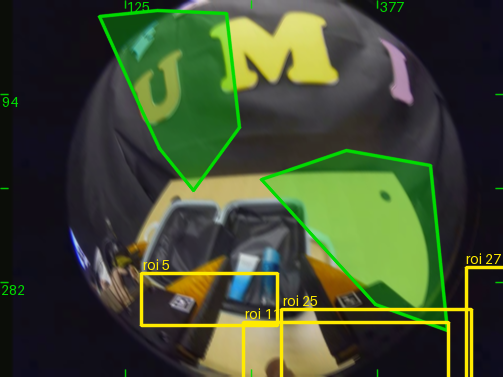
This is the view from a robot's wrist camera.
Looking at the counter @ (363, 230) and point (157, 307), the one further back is the counter @ (363, 230).
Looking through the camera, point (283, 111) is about 52.7 cm away.
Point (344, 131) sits 52.7 cm from the camera.
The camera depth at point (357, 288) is 7.4 cm.
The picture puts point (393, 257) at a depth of 30.7 cm.
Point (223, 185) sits 68.0 cm from the camera.
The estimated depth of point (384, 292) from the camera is 5.6 cm.
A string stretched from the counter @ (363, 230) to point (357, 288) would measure 42.0 cm.
